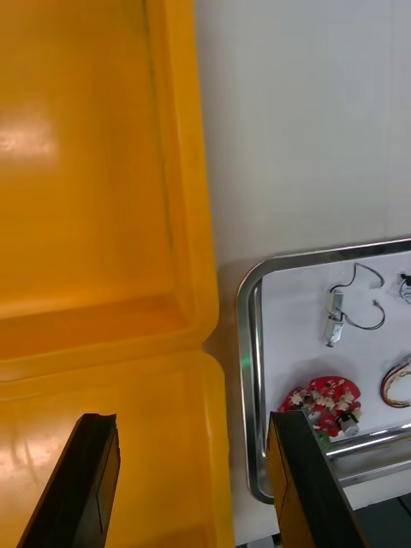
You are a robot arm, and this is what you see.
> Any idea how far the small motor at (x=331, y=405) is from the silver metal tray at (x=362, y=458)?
8.7 cm
